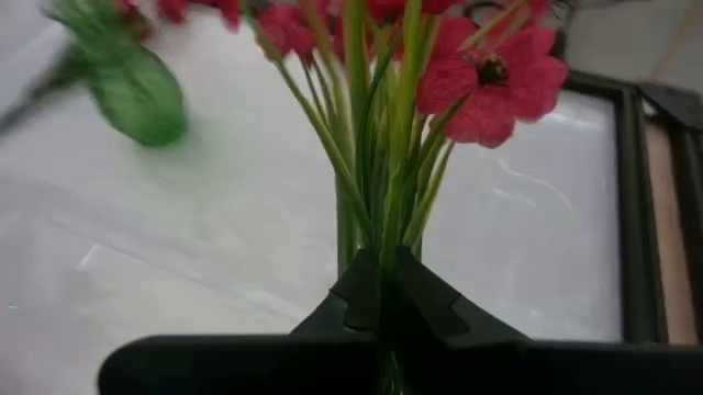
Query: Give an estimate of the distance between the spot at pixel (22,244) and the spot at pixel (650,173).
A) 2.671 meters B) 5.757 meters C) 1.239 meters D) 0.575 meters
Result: D)
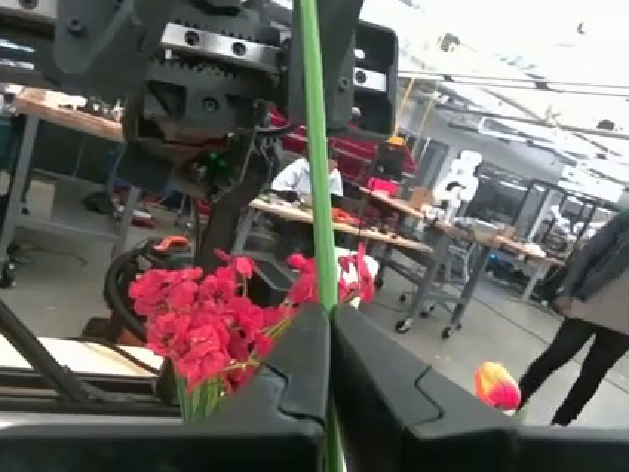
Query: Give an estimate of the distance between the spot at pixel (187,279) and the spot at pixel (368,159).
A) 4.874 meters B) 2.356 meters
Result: A)
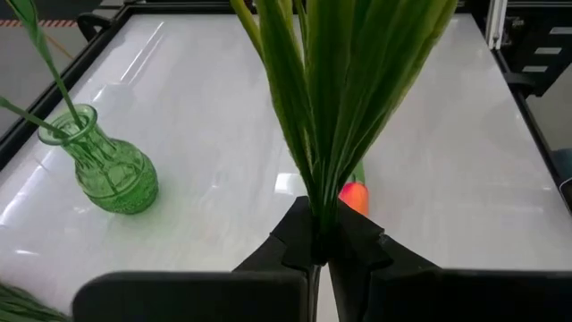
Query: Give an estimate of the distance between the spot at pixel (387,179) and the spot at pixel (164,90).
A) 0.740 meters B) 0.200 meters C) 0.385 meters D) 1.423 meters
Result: C)
